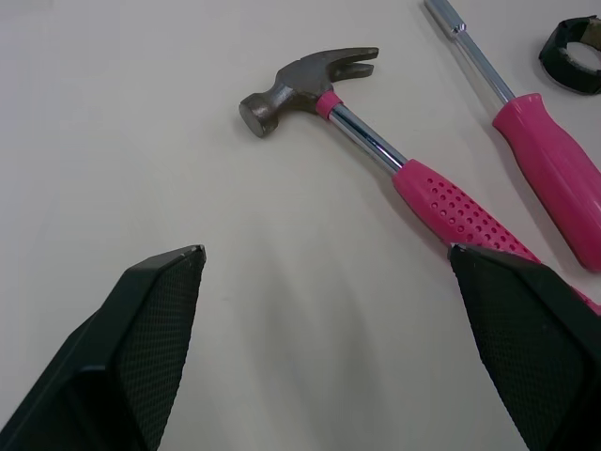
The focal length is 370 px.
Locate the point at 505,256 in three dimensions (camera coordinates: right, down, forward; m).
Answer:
(0.047, 0.006, 0.082)

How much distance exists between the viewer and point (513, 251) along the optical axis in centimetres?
14.2

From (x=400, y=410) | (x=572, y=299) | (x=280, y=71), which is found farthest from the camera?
(x=280, y=71)

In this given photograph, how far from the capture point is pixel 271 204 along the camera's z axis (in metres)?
0.162

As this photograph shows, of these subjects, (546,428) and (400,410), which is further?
(400,410)

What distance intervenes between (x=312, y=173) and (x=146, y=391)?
120mm

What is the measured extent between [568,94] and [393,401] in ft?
0.600

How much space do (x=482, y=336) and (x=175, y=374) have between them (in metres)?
0.070

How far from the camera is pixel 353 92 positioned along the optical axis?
0.191 metres

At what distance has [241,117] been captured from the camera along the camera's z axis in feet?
0.591

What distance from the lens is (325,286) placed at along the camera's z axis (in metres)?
0.147

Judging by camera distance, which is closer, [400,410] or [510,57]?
[400,410]

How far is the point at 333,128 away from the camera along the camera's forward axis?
17.7cm

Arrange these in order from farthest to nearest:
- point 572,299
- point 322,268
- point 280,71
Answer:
point 280,71, point 322,268, point 572,299

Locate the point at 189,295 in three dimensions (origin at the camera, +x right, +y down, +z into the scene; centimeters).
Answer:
(-2.6, 1.6, 9.1)

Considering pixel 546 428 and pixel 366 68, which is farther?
pixel 366 68

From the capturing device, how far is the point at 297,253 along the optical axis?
15.3 cm

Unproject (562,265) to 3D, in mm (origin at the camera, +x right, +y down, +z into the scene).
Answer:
(111, 14, 150)

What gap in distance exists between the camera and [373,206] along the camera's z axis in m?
0.158

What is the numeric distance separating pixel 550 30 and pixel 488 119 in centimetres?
8.3

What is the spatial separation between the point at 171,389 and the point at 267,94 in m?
0.140

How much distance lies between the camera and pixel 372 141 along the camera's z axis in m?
0.170

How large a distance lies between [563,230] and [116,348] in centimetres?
17.5
